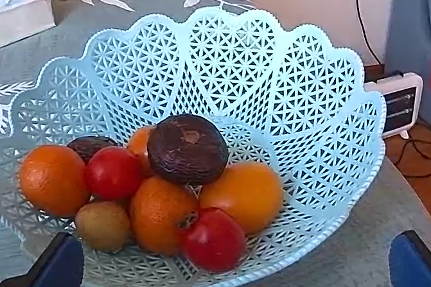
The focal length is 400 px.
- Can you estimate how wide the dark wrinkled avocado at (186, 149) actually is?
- Probably around 4.0cm.
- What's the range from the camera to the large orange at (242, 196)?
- Close to 18.4cm.
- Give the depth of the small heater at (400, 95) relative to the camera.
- Around 128.6cm.
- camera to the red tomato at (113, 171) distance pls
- 18.3cm or so.
